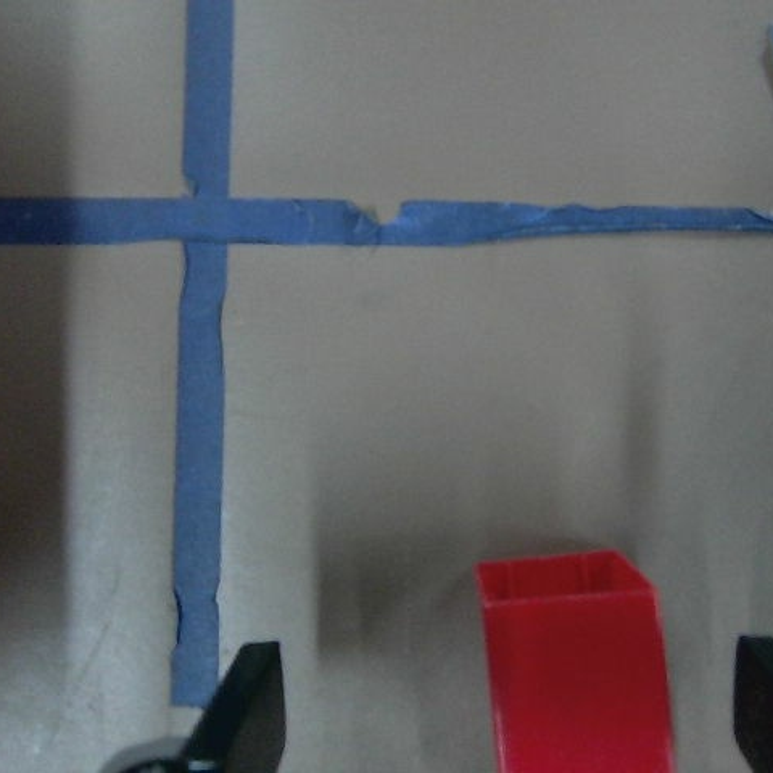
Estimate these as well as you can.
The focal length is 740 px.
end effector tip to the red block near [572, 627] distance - 3 centimetres
